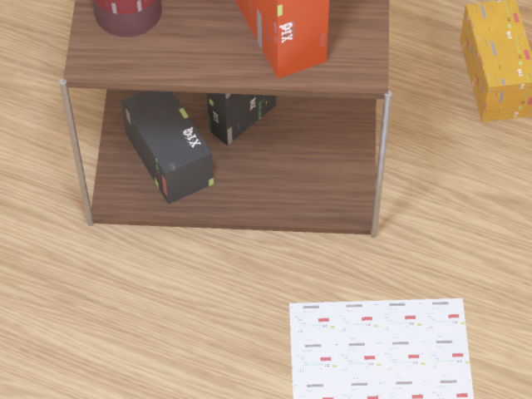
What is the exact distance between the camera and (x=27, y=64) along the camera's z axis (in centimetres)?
206.4

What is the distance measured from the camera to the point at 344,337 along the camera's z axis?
1842 millimetres

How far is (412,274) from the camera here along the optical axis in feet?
6.194

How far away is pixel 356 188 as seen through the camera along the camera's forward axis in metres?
1.943

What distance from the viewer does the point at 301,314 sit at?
185.9cm

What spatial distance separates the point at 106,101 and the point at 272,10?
1.553ft

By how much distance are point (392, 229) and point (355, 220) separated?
4.8 centimetres

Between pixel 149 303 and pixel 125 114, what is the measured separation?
0.245 meters

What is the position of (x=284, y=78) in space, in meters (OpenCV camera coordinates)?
(0.020, -0.132, 1.680)

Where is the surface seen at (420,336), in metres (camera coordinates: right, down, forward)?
(0.184, 0.163, 1.843)

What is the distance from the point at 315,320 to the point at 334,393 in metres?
0.099

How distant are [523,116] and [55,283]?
64.1 cm

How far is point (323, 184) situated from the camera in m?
1.946

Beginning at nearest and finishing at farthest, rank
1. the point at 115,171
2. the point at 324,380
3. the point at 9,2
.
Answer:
the point at 324,380
the point at 115,171
the point at 9,2

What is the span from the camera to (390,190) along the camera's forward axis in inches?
76.90

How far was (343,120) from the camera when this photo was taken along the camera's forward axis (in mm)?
1999

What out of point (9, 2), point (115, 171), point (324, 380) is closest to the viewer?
point (324, 380)

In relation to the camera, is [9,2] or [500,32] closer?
[500,32]

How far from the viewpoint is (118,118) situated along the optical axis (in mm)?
2003

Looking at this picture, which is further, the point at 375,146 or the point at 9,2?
the point at 9,2

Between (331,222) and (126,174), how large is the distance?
267mm

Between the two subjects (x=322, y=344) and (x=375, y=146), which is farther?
(x=375, y=146)

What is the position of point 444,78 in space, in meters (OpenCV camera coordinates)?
(0.237, -0.160, 2.047)
